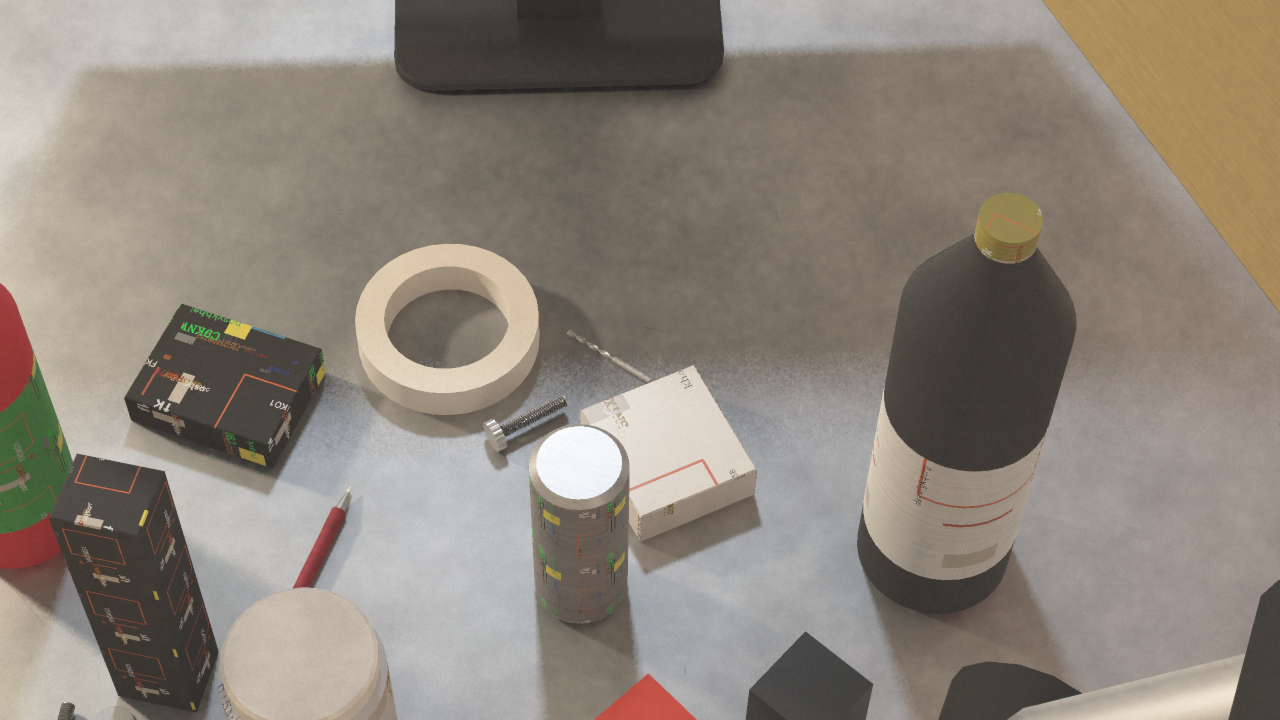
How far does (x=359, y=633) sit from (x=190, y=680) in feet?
0.471

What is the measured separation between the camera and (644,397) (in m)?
1.361

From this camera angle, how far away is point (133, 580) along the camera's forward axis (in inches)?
45.44

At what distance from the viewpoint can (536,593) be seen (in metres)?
1.313

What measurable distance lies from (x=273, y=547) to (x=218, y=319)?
151 millimetres

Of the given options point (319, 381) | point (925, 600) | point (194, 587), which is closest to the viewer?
point (194, 587)

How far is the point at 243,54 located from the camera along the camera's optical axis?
154.6cm

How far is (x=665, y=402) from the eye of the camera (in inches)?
53.52

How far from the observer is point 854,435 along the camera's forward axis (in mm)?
1383

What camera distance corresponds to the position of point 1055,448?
1379 millimetres

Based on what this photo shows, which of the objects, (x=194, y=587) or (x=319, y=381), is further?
(x=319, y=381)

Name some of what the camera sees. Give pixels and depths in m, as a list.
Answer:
- bolt (520, 422): 1.369 m
- box (226, 385): 1.365 m

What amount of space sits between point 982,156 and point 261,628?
60.3 cm

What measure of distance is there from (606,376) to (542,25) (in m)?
0.281

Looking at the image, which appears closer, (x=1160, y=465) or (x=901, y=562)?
(x=901, y=562)

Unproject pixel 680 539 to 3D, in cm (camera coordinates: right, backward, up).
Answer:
(2.4, -134.1, -10.4)

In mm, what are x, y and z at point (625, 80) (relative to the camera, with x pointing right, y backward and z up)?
(-10, -1528, 185)

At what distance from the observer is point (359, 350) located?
4.596ft
